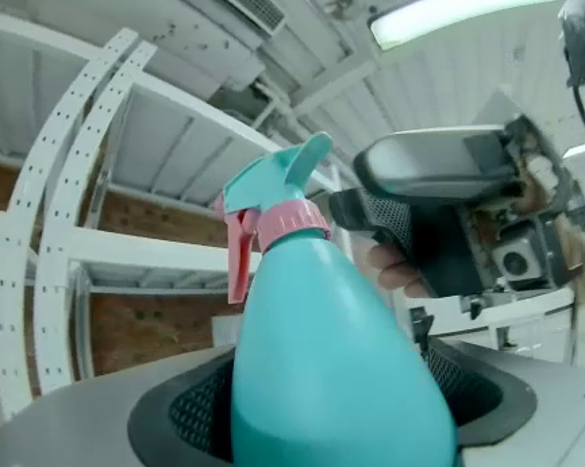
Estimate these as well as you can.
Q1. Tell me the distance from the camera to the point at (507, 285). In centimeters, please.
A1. 9.5

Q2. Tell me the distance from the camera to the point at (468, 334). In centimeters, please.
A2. 276.1

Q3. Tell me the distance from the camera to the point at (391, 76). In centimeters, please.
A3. 134.6

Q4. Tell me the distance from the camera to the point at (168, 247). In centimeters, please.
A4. 40.2

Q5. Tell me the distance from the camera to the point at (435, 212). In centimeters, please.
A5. 12.4

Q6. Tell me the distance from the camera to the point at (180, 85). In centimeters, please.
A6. 108.6

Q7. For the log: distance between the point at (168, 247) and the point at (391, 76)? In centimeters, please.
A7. 194.7

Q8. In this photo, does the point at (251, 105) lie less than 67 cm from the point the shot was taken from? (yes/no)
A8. no

